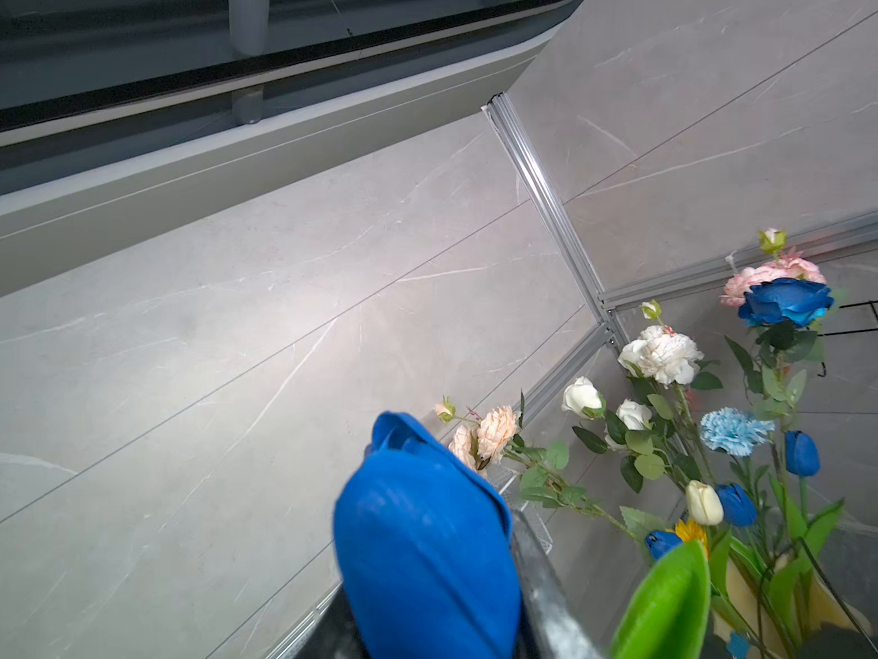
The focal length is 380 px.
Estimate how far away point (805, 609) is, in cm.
41.0
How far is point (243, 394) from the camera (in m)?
0.51
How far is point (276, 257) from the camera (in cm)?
55.3
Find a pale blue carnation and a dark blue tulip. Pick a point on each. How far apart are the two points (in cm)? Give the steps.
Pale blue carnation: at (733, 430), depth ~ 42.3 cm
Dark blue tulip: at (801, 449), depth ~ 41.3 cm
Gap across the image ~ 6.9 cm
Depth gap = 42.3 - 41.3 = 1.0 cm
Total distance = sqrt(gap across the image**2 + depth gap**2) = sqrt(6.9**2 + 1.0**2) = 7.0 cm
